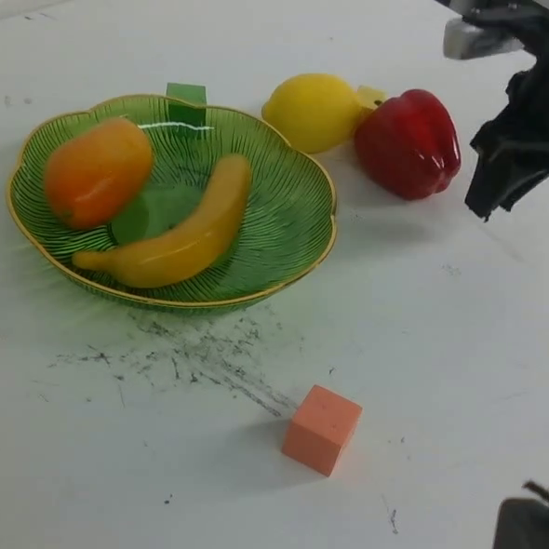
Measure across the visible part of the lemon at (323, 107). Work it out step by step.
Real span ≈ 7.2 cm
Edges: (291, 78), (352, 133)
Span in pixels = √((352 − 291)² + (133 − 78)²) = 82 px
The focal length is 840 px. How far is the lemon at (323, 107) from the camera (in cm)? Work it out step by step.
Depth = focal length × real span ÷ span in pixels = 840 × 7.2 ÷ 82 = 73.8 cm
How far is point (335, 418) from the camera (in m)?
0.53
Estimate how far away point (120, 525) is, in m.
0.49
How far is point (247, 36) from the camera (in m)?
0.92
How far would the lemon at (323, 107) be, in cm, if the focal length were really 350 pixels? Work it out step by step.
Depth = focal length × real span ÷ span in pixels = 350 × 7.2 ÷ 82 = 30.7 cm
